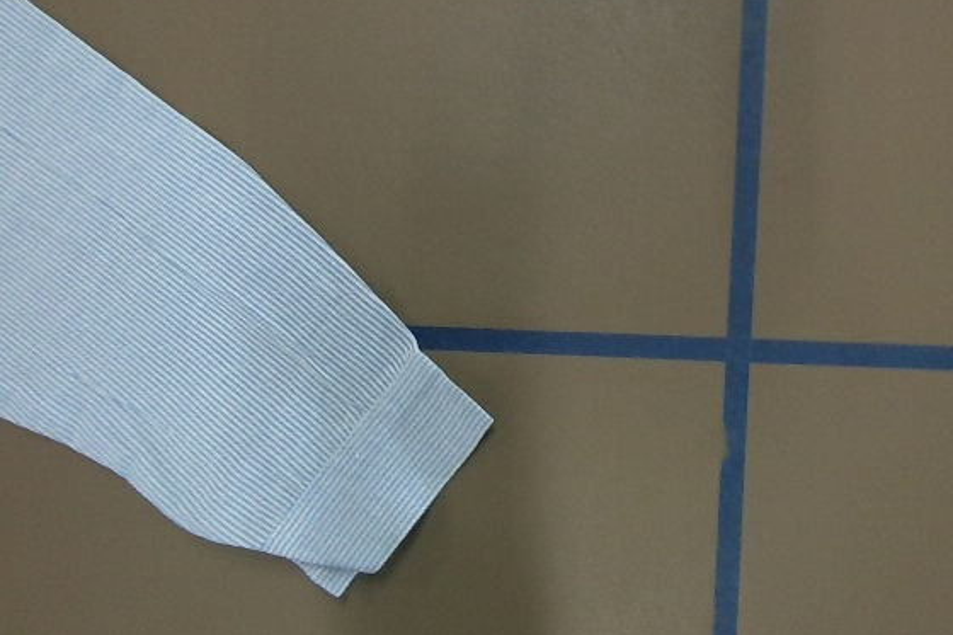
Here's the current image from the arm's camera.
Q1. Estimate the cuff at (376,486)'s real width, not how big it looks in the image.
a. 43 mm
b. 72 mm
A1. a. 43 mm

